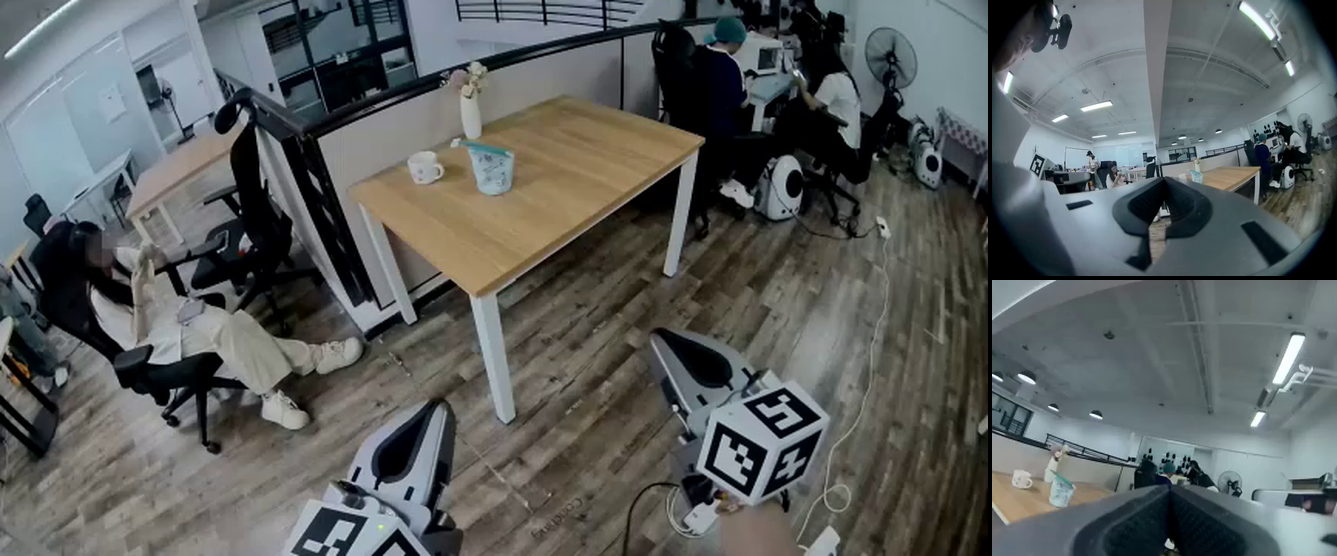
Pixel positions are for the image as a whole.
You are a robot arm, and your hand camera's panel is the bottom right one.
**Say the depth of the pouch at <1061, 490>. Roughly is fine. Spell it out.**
three feet

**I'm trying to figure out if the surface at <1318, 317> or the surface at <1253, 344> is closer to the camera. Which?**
the surface at <1318, 317>

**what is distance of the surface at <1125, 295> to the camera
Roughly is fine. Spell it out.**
eight feet

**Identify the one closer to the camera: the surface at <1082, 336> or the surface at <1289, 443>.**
the surface at <1082, 336>

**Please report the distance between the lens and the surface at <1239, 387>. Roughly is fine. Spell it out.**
fourteen feet

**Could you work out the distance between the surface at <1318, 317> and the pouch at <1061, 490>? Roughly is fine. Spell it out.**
eleven feet

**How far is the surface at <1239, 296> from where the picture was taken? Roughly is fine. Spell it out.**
six feet

